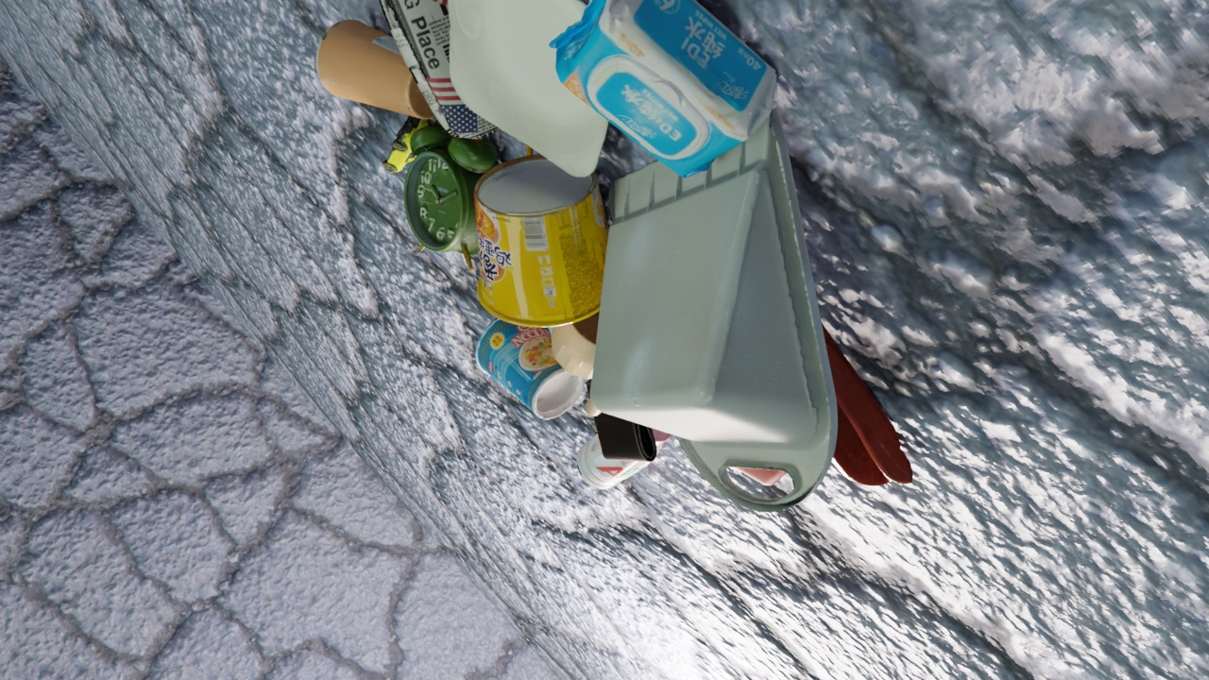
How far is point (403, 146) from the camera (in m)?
0.934
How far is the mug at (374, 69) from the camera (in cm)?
85.1
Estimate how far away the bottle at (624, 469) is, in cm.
104.1
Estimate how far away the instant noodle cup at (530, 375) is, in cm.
100.7
